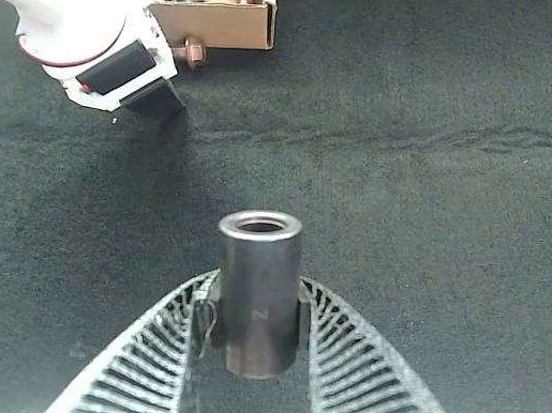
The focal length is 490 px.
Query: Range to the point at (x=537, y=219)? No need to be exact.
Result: Approximately 11in.
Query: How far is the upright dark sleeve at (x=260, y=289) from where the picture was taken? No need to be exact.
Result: Approximately 4in.
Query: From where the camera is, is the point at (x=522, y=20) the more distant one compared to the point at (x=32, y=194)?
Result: Yes.
